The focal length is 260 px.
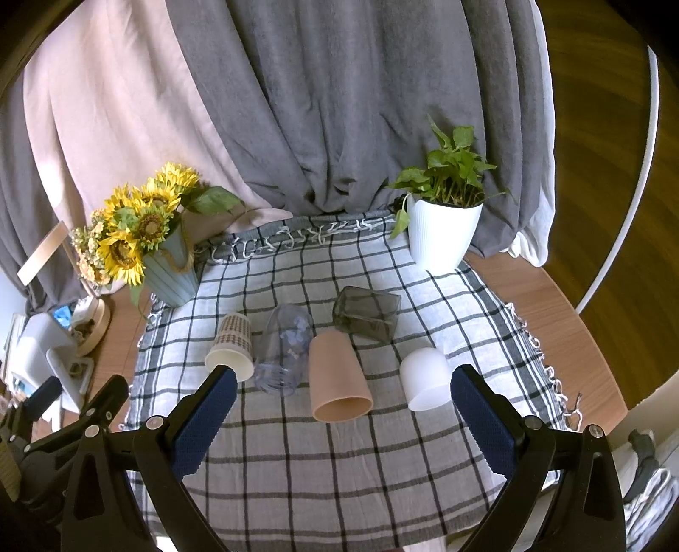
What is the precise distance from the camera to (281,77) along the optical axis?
0.33 meters

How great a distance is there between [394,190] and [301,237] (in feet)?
0.80

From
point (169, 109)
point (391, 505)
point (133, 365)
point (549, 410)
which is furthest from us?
point (133, 365)

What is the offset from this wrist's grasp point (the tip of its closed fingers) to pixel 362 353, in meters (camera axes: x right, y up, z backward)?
(0.028, -0.057, -0.257)

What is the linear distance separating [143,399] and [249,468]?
0.793 feet

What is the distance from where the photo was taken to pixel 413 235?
46.7 centimetres

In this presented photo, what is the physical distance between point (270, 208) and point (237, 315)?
1.058ft

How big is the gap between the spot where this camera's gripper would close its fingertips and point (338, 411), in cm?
21.7

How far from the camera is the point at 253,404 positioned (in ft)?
1.10

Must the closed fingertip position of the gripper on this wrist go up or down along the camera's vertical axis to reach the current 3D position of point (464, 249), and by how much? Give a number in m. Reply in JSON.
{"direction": "up", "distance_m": 0.117}

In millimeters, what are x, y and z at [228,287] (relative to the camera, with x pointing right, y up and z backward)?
(-240, 10, -512)

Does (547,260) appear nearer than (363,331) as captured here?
No

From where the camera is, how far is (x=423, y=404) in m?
0.30

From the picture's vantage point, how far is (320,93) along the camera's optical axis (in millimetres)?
392

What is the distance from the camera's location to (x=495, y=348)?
14.27 inches

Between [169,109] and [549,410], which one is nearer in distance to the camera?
[549,410]

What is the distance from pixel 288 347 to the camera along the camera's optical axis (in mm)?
329

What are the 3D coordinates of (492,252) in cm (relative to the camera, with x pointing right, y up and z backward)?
(33.0, 8.8, -50.8)

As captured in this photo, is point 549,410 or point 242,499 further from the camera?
point 549,410

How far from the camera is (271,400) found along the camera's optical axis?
1.119ft

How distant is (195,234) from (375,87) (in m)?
0.49

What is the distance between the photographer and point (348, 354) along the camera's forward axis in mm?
326

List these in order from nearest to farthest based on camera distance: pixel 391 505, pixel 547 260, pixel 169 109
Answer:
pixel 391 505 → pixel 169 109 → pixel 547 260

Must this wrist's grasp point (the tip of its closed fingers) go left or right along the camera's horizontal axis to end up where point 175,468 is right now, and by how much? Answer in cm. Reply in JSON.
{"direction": "left", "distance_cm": 5.1}

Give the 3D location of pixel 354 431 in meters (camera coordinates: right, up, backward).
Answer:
(0.015, -0.180, -0.304)

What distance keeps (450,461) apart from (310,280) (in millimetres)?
394

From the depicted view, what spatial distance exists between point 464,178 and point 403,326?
10.01 inches
